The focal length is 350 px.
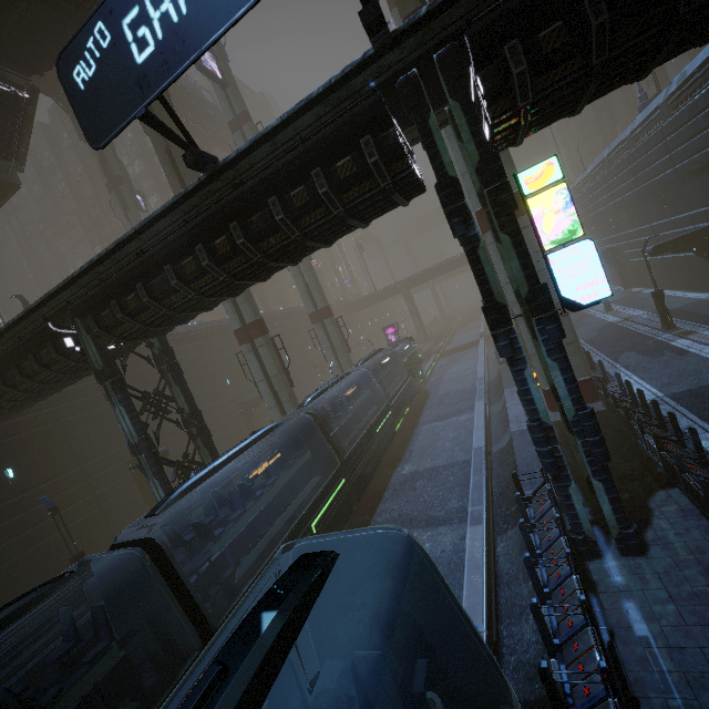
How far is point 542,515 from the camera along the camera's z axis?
9.92 metres

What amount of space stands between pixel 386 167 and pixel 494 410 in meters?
18.6

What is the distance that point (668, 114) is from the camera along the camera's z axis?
22906 millimetres

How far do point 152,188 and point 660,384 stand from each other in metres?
67.8

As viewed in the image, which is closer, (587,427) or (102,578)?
(587,427)

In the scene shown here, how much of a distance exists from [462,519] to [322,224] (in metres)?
12.0

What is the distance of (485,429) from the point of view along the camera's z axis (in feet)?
63.7

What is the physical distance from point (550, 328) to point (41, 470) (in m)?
27.2

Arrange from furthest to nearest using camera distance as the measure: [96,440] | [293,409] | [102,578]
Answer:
[96,440] → [293,409] → [102,578]

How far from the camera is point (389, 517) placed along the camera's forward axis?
15992 millimetres

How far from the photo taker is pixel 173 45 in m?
6.46

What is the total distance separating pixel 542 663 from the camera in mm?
5672

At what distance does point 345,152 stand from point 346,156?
0.16 meters

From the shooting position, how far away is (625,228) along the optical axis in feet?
114

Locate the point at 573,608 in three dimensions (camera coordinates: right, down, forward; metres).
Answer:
(4.33, 5.03, 7.02)

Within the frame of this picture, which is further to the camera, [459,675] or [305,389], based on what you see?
[305,389]

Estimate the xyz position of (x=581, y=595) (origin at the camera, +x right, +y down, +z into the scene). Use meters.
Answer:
(4.14, 4.40, 6.48)

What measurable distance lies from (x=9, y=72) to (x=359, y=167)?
93.5 ft

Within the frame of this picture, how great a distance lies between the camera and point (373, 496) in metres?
18.5

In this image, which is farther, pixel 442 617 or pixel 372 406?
pixel 372 406

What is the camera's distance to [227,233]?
9688 millimetres

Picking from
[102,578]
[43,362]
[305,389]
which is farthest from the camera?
[305,389]

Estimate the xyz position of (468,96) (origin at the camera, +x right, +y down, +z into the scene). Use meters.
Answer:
(2.40, -5.44, 7.48)
